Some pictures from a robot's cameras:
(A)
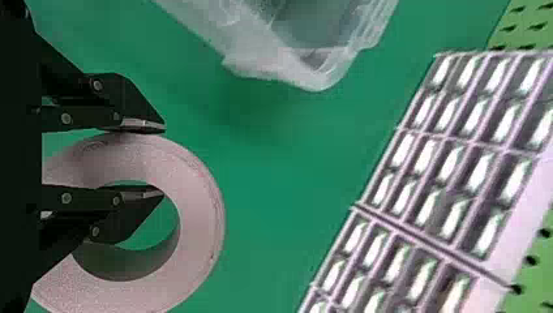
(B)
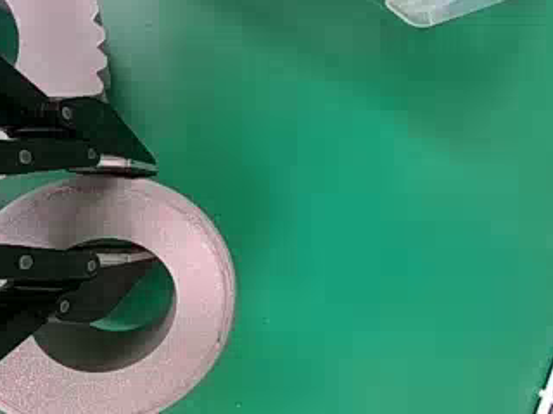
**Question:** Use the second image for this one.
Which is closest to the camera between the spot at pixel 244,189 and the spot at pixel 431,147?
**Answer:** The spot at pixel 244,189

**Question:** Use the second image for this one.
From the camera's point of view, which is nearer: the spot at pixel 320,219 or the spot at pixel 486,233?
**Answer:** The spot at pixel 320,219

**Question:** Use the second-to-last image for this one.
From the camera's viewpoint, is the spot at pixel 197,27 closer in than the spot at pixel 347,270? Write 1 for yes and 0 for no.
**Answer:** 1

